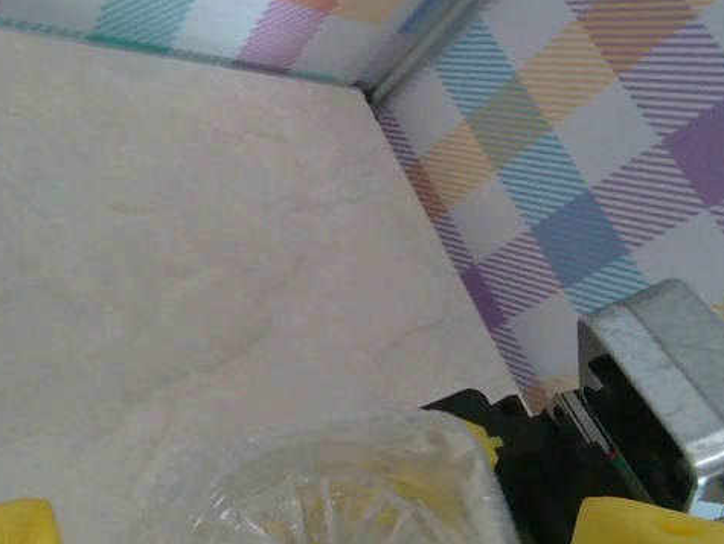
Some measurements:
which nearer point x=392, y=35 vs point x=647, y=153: point x=647, y=153
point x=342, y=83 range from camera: 85.5 cm
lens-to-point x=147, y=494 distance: 37.8 cm
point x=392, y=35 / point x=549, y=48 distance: 20.2 cm
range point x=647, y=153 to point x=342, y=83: 40.3 cm
